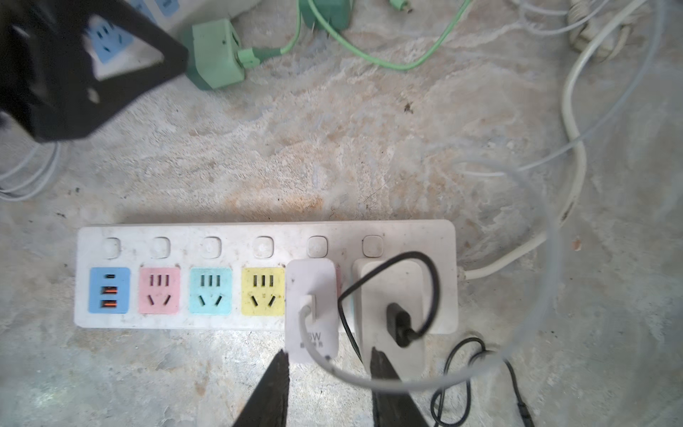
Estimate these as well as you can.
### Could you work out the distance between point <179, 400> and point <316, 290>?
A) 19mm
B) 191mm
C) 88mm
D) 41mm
B

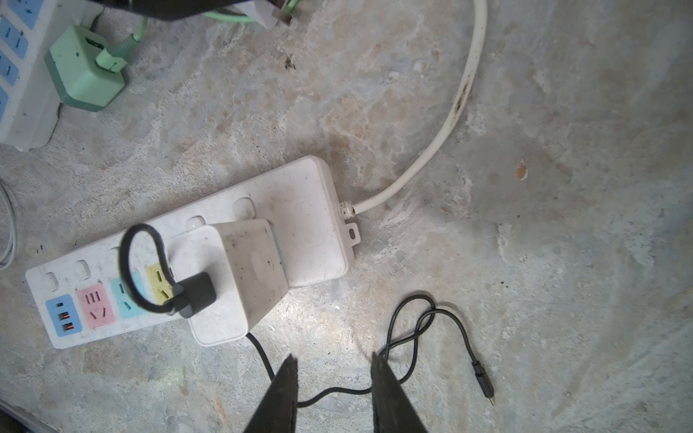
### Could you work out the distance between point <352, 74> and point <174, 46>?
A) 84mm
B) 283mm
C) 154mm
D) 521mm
C

